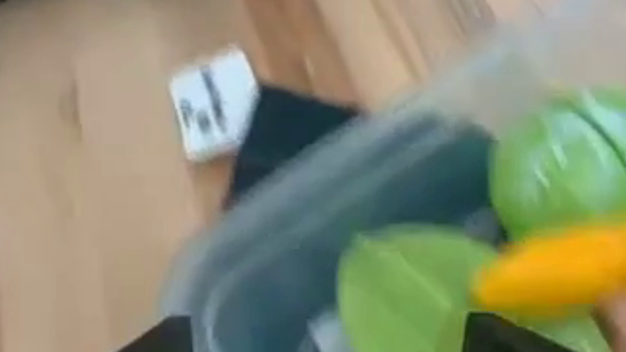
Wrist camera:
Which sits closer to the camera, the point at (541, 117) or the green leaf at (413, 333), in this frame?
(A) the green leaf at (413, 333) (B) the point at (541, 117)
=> (A)
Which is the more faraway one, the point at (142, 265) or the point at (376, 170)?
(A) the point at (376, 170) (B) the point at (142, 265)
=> (B)
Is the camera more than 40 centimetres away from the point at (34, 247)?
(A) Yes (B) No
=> (B)
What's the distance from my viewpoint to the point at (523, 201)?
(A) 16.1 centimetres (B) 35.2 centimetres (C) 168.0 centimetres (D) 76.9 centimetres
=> (A)
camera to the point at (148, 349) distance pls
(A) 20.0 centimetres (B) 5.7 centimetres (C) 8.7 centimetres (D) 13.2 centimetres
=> (C)
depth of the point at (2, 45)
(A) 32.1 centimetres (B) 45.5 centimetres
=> (A)
